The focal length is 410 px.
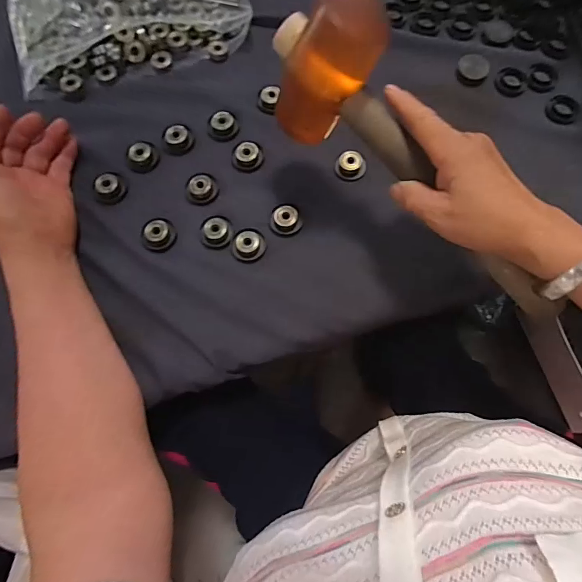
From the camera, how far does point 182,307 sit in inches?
15.25

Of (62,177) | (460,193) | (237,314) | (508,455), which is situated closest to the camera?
(508,455)

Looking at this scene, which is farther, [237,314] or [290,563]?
[237,314]

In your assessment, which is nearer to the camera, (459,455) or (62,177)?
(459,455)

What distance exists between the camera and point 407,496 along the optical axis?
0.235 m

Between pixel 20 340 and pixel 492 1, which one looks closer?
pixel 20 340

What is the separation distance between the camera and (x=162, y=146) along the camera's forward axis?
1.476 ft

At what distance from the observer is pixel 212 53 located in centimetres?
48.6

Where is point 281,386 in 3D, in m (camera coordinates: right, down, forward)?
(-0.011, 0.151, 0.637)

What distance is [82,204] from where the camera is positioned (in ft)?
1.434

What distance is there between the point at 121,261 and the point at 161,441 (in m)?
0.234

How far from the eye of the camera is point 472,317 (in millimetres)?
678

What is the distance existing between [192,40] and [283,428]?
0.525 m

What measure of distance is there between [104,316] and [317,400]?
0.379m

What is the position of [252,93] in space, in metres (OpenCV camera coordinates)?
(-0.038, -0.211, 0.463)

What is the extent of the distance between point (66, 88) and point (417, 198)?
1.326 feet

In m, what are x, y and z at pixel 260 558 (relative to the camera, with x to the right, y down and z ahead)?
(-0.018, 0.170, 0.254)

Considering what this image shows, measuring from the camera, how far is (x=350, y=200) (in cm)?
41.1

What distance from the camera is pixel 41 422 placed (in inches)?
12.73

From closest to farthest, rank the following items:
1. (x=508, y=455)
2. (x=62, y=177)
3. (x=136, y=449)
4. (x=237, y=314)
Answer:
1. (x=508, y=455)
2. (x=136, y=449)
3. (x=237, y=314)
4. (x=62, y=177)

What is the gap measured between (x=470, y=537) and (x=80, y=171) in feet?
1.538

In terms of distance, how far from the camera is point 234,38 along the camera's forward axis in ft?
1.593

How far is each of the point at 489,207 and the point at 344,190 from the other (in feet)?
0.585
